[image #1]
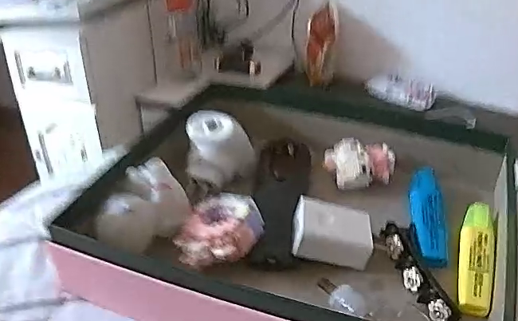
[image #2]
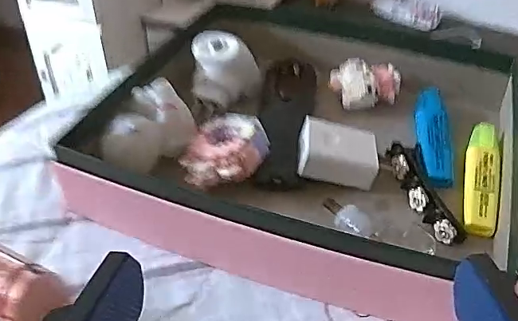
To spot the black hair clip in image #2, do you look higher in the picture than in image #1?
yes
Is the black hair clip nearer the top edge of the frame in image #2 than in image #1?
yes
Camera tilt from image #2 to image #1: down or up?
up
